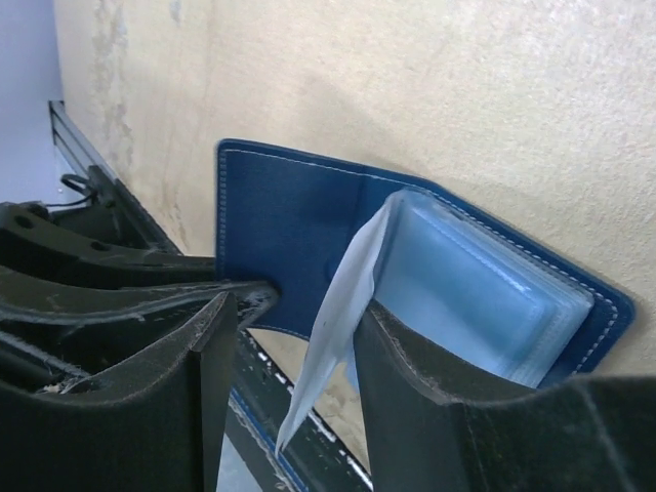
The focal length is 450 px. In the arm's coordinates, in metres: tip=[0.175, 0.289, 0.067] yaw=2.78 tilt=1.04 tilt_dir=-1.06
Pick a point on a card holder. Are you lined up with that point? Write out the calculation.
Card holder: pixel (297, 197)
Spot straight below the gripper: (374, 274)
Offset right in the image ~ -0.032 m
Offset up in the image ~ 0.028 m
Image right, in the arm's axes = (cos(yaw), sin(yaw)) = (cos(2.78), sin(2.78)) = (-0.935, 0.354)
Image up, in the arm's axes = (-sin(yaw), cos(yaw)) = (-0.354, -0.935)
Move = offset right * image right + offset up * image up = -0.032 * (-0.935, 0.354) + 0.028 * (-0.354, -0.935) = (0.020, -0.038) m
New position = tip + move = (0.175, 0.289) + (0.020, -0.038) = (0.195, 0.251) m
Length of the move = sqrt(0.020**2 + (-0.038)**2) = 0.043 m
Lined up (within 0.02 m)? 0.043 >= 0.02, so no
